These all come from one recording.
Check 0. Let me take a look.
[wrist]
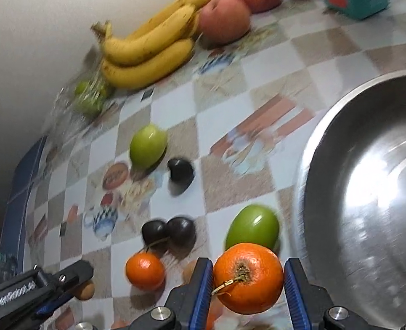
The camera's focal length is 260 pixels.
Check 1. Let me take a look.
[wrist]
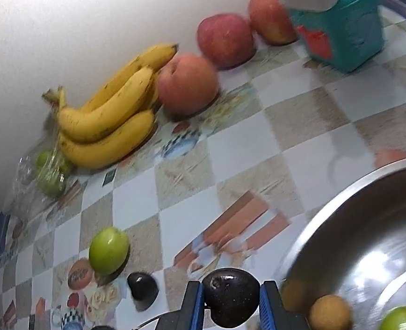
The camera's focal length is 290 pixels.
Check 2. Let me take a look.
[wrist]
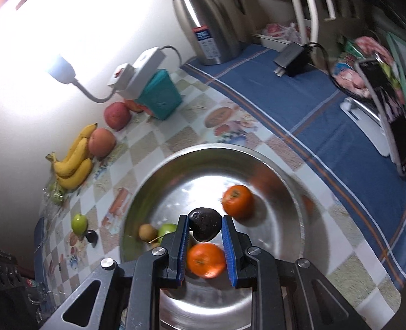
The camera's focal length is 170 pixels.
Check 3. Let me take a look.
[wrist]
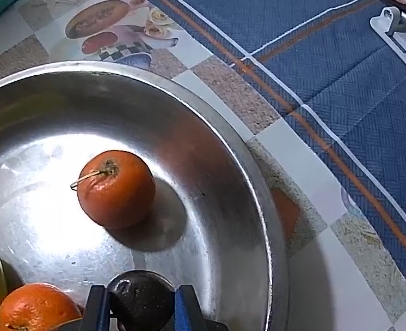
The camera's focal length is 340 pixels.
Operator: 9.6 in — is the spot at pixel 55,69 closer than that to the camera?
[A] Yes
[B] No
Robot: [A]
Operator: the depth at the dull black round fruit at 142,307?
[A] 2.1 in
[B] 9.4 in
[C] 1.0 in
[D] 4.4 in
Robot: [D]
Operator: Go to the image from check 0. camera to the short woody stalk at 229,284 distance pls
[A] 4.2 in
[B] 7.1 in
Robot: [A]
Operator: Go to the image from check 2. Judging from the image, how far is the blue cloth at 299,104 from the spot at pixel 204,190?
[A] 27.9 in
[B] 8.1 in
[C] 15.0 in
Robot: [B]
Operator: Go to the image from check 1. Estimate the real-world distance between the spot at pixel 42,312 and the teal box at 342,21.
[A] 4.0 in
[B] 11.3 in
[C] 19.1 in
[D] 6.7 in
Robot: [C]
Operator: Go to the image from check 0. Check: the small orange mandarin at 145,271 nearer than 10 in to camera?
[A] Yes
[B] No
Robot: [A]
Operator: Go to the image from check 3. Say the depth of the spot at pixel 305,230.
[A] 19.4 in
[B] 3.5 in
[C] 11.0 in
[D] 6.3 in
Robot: [D]
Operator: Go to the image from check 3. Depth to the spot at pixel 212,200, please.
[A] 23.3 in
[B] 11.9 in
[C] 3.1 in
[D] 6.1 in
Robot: [D]
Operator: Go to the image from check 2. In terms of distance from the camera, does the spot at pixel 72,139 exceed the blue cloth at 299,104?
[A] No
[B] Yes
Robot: [B]
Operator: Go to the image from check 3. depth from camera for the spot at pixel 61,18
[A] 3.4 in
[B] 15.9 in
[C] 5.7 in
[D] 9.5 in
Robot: [D]
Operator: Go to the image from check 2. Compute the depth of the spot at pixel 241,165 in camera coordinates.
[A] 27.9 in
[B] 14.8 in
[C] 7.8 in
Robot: [C]
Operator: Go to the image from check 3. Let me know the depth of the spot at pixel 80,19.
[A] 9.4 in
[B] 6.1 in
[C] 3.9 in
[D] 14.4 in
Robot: [A]
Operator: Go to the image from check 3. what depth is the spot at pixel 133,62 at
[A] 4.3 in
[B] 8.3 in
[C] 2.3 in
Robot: [B]
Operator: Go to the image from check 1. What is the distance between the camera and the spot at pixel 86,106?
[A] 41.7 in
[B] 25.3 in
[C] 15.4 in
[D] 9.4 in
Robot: [C]
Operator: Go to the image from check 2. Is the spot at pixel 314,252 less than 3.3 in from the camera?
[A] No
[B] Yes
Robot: [A]
